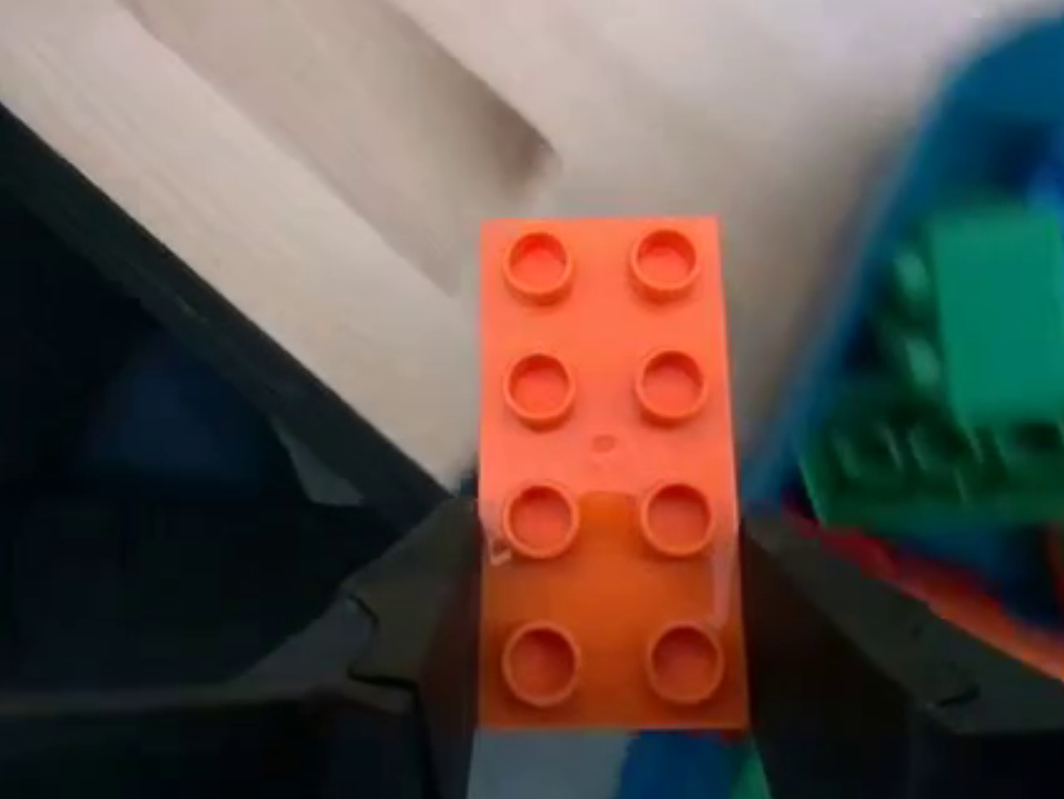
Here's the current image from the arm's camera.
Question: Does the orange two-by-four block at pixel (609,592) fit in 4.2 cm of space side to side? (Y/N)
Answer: Y

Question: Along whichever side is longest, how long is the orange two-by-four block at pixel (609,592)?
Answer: Around 6.2 cm

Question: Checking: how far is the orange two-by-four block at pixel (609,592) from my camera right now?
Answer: Around 9.6 cm

